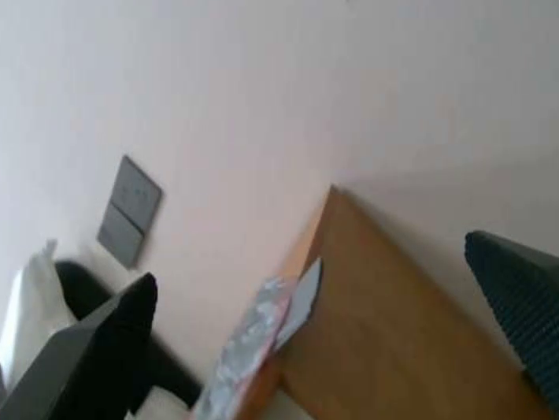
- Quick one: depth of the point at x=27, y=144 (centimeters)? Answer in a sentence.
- Seen from the camera, the point at x=27, y=144 lies at a depth of 78.3 centimeters.
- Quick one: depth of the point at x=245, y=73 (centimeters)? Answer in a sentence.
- Seen from the camera, the point at x=245, y=73 lies at a depth of 59.6 centimeters.
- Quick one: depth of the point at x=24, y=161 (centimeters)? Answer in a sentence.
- Seen from the camera, the point at x=24, y=161 lies at a depth of 79.9 centimeters.
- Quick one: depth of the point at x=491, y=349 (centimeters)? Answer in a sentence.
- Seen from the camera, the point at x=491, y=349 lies at a depth of 60.3 centimeters.
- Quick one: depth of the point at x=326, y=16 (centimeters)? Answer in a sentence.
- Seen from the camera, the point at x=326, y=16 lies at a depth of 53.3 centimeters.
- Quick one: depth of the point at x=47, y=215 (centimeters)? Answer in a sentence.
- Seen from the camera, the point at x=47, y=215 lies at a depth of 82.8 centimeters.
